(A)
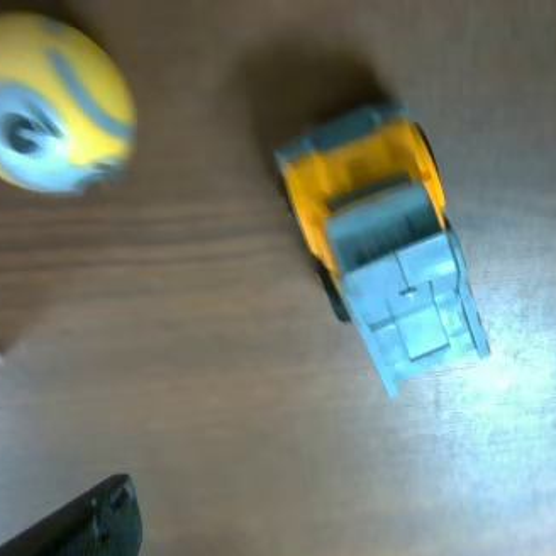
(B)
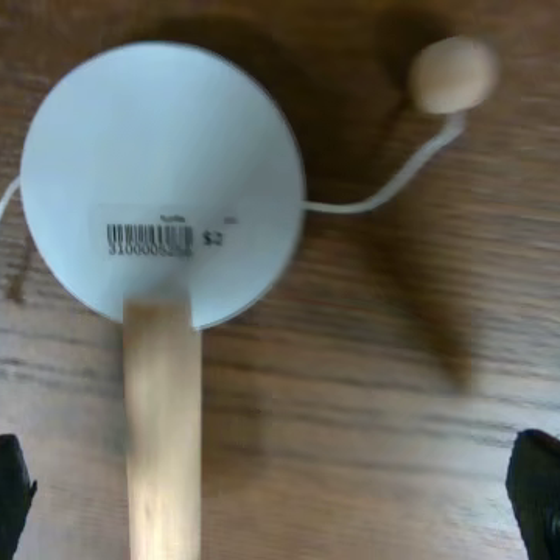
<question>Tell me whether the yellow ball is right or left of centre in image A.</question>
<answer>Left.</answer>
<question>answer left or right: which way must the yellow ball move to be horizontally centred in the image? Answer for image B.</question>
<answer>Left.</answer>
